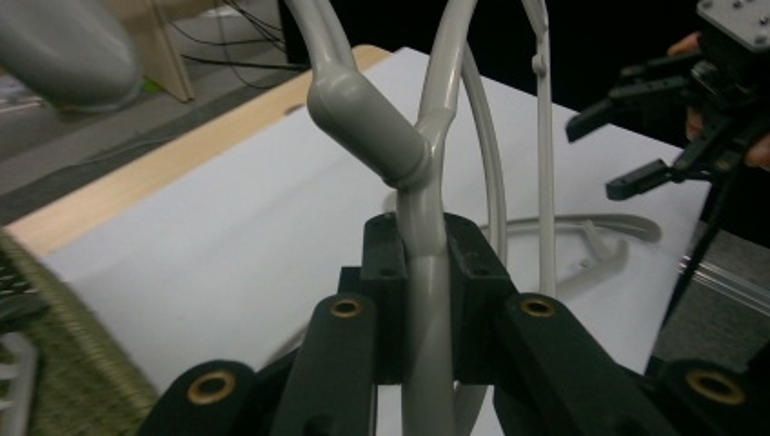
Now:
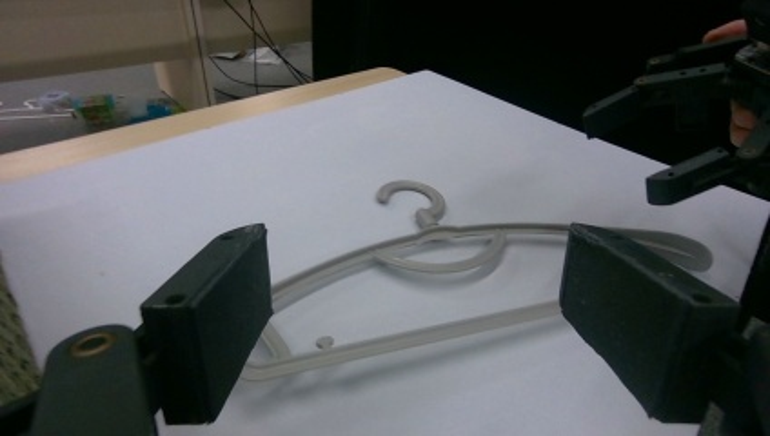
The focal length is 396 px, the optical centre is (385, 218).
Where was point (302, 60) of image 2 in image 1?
[263, 10]
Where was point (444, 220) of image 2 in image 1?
hidden
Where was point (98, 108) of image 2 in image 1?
[66, 93]
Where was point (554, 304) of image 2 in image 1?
[538, 288]
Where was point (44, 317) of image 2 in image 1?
[153, 360]
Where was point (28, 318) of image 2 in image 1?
[142, 364]
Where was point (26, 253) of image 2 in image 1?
[115, 308]
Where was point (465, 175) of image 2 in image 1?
[456, 170]
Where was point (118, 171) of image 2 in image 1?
[158, 215]
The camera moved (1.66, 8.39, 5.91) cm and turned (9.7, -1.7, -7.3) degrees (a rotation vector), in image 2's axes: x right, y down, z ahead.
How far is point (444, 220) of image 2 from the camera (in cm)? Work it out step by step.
Same point in image 1: hidden, so can't triangulate
Depth ≈ 36.6 cm
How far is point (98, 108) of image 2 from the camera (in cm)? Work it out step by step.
Same point in image 1: (66, 93)
Lens distortion: small
With the camera's turn undone = (66, 93) rotated by (-9.7, 1.7, 7.3) degrees = (111, 130)
Parallax in y = 130 - 108 = 22 px
Pixels from centre = 130 - 218 = -88 px
Depth = (focal length × move down - pixels from centre × move ahead) / parallax = (396 × 8.39 - (-88) × 5.91) / 22 = (3322.44 - (-520.08)) / 22 = 3842.52 / 22 = 174.7 cm
